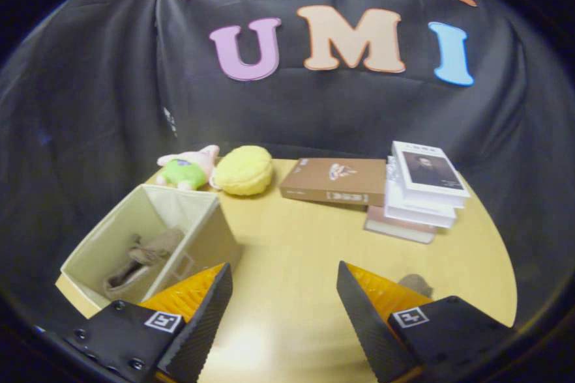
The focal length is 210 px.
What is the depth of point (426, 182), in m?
0.396
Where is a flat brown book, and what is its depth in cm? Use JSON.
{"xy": [336, 180], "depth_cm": 50.4}
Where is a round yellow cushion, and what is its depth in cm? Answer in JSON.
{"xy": [244, 169], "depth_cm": 52.3}
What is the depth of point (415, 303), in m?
0.079
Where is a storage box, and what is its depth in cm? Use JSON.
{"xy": [190, 204], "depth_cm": 34.5}
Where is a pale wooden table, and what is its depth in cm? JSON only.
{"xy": [307, 249], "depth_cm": 40.3}
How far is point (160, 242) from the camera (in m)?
0.350
